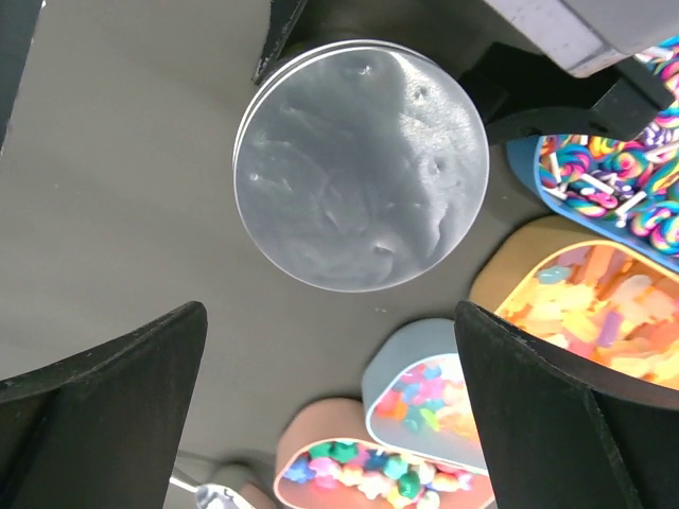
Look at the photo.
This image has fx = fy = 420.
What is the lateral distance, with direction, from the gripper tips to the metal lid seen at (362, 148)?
0.011 m to the right.
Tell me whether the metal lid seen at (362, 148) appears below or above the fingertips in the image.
Above.
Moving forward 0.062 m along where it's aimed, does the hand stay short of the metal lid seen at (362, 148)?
Nope.
